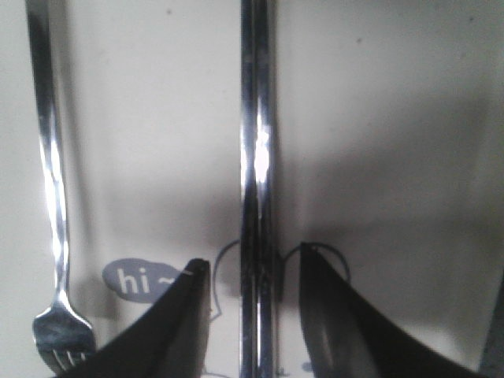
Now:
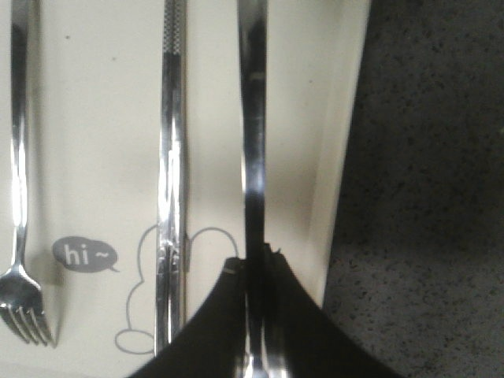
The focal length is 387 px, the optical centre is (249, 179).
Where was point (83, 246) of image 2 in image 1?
[142, 270]
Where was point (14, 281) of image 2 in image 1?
[58, 320]
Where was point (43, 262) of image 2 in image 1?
[92, 292]
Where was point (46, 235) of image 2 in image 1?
[93, 257]
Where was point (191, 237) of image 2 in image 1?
[285, 255]
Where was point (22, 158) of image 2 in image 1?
[56, 161]
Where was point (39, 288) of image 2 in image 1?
[90, 326]
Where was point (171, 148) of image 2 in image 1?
[255, 136]
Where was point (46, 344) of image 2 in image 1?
out of view
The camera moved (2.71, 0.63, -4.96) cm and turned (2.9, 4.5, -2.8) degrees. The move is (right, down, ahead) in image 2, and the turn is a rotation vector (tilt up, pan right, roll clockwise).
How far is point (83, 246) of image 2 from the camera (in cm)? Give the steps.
Match in image 1: (142, 270)
Lens distortion: small
With the camera's turn undone = (142, 270) rotated by (-2.9, -4.5, 2.8) degrees = (102, 287)
Parallax in y = 287 - 246 = 41 px
Pixels from centre = 287 - 179 = 108 px
Depth = (focal length * move down - pixels from centre * move ahead) / parallax = (387 * 0.63 - 108 * (-4.96)) / 41 = (243.81 - (-535.68)) / 41 = 779.49 / 41 = 19.0 cm
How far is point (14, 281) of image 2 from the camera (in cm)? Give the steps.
Match in image 1: (58, 320)
Lens distortion: small
With the camera's turn undone = (58, 320) rotated by (-2.9, -4.5, 2.8) degrees = (6, 339)
Parallax in y = 339 - 281 = 58 px
Pixels from centre = 339 - 179 = 160 px
Depth = (focal length * move down - pixels from centre * move ahead) / parallax = (387 * 0.63 - 160 * (-4.96)) / 58 = (243.81 - (-793.6)) / 58 = 1037.41 / 58 = 17.9 cm
